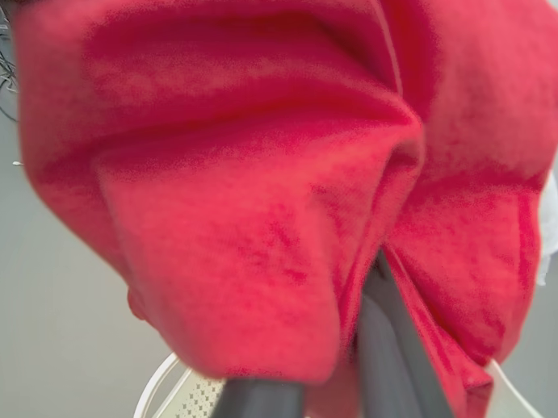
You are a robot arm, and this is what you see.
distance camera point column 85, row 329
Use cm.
roughly 72.2 cm
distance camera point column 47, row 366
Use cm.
roughly 67.9 cm
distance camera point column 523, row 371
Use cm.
roughly 52.0 cm
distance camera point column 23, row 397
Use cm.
roughly 64.6 cm
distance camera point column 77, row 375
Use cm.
roughly 65.6 cm
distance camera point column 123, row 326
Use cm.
roughly 71.1 cm
